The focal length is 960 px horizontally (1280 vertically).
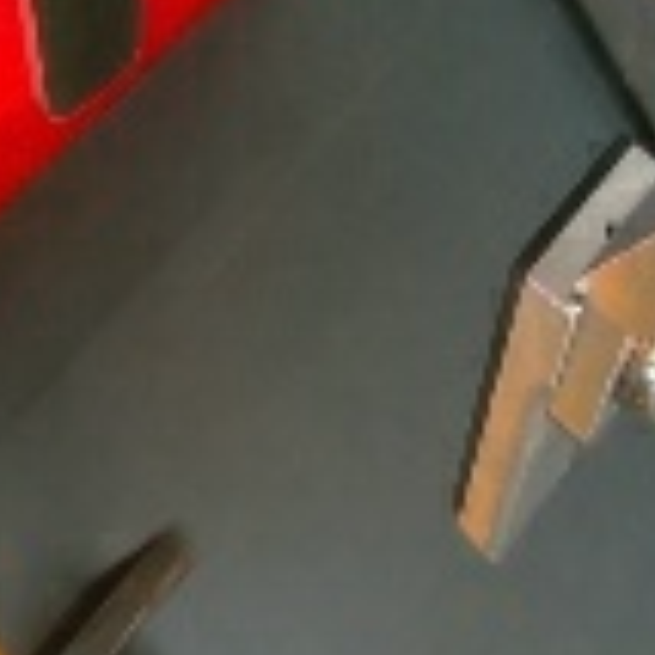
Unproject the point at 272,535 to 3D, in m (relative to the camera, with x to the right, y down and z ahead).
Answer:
(-0.015, 0.041, 0.249)

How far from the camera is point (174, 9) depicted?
24.3cm

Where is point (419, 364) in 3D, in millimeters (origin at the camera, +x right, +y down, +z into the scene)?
(26, 8, 279)

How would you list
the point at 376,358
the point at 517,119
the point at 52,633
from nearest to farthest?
the point at 52,633 < the point at 376,358 < the point at 517,119

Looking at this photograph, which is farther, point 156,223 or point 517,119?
point 517,119

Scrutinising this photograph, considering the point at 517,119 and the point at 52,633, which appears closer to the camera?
the point at 52,633

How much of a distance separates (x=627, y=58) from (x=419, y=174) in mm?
80

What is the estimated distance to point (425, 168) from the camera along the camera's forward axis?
29.5 cm

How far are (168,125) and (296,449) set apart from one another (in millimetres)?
75

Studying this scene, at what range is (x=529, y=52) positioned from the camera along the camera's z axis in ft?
1.053

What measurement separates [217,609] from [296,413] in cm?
4.6

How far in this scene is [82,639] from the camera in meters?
0.163

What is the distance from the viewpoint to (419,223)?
0.290m

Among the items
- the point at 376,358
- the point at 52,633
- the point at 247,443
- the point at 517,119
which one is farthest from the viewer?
the point at 517,119

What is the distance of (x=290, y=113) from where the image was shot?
0.915ft

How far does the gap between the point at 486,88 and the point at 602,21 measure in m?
0.043

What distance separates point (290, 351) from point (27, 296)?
0.072 meters

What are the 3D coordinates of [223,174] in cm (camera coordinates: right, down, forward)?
(-2.9, -3.1, 26.6)

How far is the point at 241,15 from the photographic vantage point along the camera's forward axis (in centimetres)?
27.9

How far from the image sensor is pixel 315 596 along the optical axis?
0.823ft

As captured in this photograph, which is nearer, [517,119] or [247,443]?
[247,443]

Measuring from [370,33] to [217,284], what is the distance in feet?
0.266

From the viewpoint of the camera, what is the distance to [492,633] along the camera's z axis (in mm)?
271
